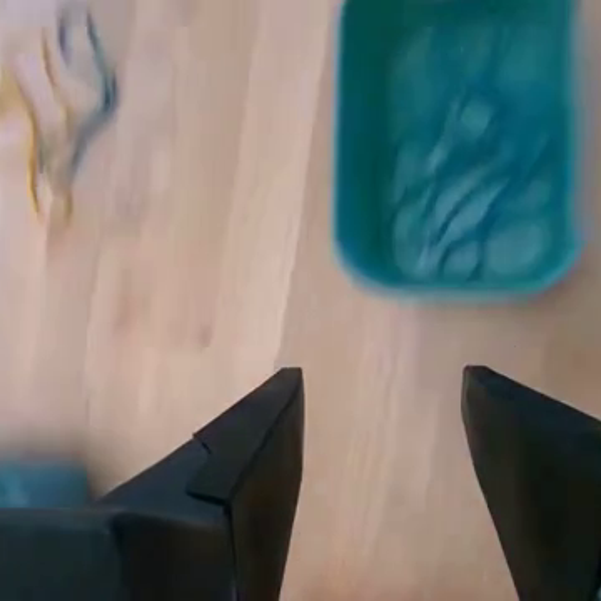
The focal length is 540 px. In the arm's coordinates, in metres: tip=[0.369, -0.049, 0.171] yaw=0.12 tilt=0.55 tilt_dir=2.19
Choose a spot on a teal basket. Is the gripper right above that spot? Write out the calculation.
Teal basket: at (454, 134)
Spot straight below the gripper: (450, 385)
Gap right in the picture: about 0.008 m
Gap up in the picture: about 0.130 m
Picture right, in the arm's axes = (cos(yaw), sin(yaw)) = (cos(0.12), sin(0.12)) = (0.993, 0.120)
Picture up, in the arm's axes = (-sin(yaw), cos(yaw)) = (-0.120, 0.993)
Move = gap right * picture right + gap up * picture up = 0.008 * (0.993, 0.120) + 0.130 * (-0.120, 0.993) = (-0.008, 0.130) m
New position = tip + move = (0.369, -0.049) + (-0.008, 0.130) = (0.361, 0.081) m
Length of the move = sqrt((-0.008)^2 + 0.130^2) = 0.130 m
Lined up (within 0.02 m)? 0.130 >= 0.02, so no
